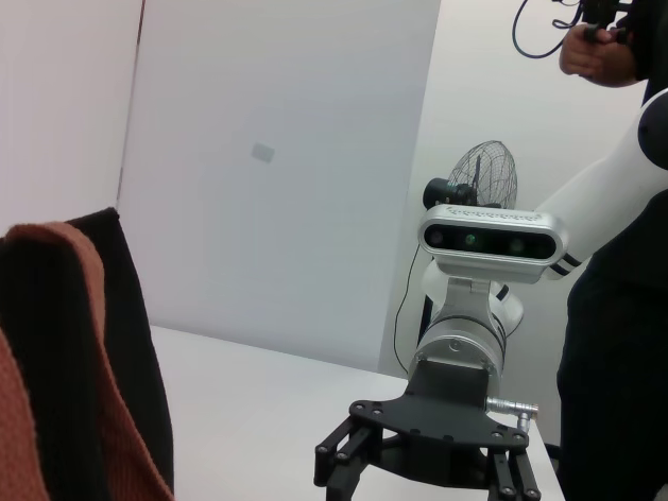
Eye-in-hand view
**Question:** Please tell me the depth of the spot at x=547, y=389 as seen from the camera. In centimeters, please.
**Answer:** 301.5 cm

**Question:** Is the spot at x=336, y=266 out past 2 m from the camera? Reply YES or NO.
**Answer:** NO

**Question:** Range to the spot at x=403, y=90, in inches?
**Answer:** 33.1 in

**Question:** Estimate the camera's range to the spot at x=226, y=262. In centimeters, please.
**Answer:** 88.3 cm

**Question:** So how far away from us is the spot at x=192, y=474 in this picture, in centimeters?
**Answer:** 51.6 cm

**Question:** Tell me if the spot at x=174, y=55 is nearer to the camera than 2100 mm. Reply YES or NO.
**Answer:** YES

